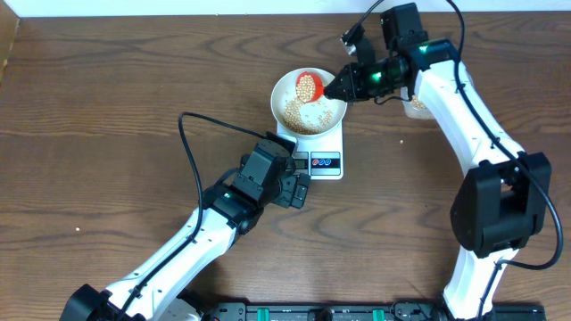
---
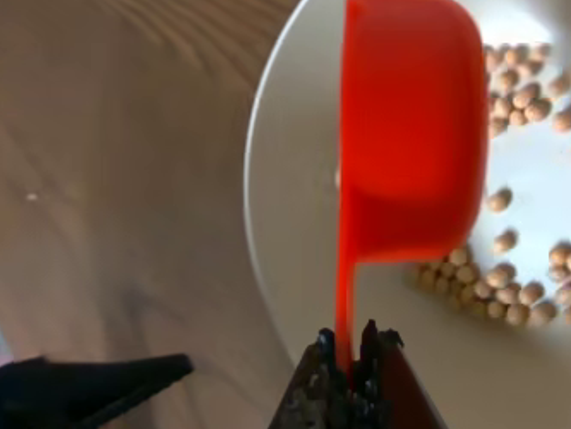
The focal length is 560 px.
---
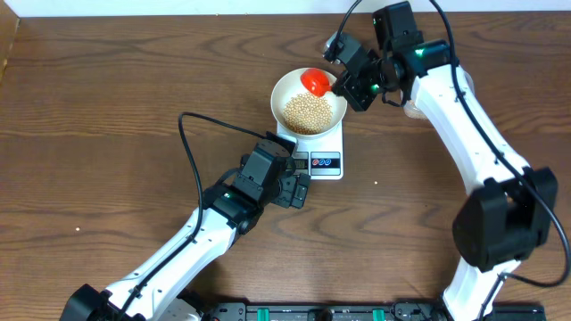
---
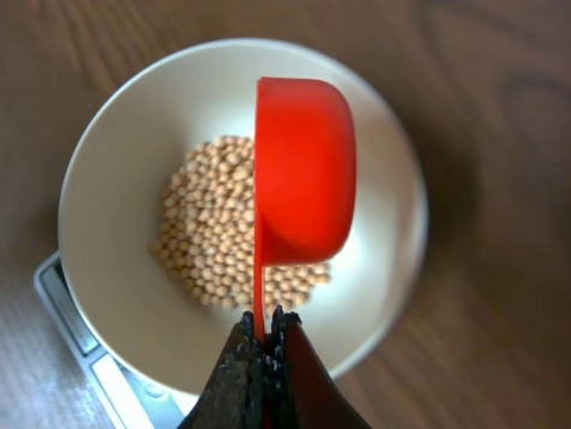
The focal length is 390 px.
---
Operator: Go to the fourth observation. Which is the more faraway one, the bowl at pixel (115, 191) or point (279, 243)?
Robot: bowl at pixel (115, 191)
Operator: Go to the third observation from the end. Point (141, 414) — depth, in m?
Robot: 0.500
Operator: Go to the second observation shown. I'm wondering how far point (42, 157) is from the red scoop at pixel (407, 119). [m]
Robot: 0.621
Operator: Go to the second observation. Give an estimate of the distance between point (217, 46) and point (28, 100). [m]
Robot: 0.366
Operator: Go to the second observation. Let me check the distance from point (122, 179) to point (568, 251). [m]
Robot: 0.406
